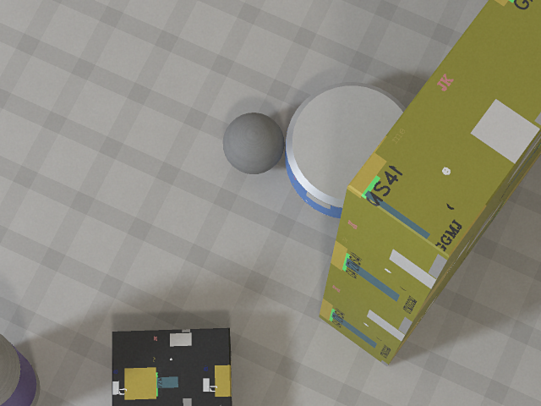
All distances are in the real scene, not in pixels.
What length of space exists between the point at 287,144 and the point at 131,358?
0.17m

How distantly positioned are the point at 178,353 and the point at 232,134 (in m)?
0.14

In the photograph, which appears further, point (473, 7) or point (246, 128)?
point (473, 7)

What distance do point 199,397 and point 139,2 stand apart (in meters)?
0.28

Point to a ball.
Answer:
(253, 143)

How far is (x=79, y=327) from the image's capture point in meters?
0.88

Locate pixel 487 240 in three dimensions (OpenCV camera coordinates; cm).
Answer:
(14.1, 2.4, 89.6)

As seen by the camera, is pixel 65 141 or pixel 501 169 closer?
pixel 501 169

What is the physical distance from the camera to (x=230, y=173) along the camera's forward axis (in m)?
0.91

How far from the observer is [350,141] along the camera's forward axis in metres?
0.88

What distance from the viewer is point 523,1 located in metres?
0.62

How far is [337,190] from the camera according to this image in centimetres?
86.8

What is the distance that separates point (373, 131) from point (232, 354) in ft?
0.55

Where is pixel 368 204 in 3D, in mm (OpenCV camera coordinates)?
(43, 1, 602)

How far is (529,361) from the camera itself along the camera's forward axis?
2.871ft

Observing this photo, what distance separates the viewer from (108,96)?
92.1cm

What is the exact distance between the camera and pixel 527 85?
612 mm

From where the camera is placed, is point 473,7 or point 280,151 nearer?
point 280,151
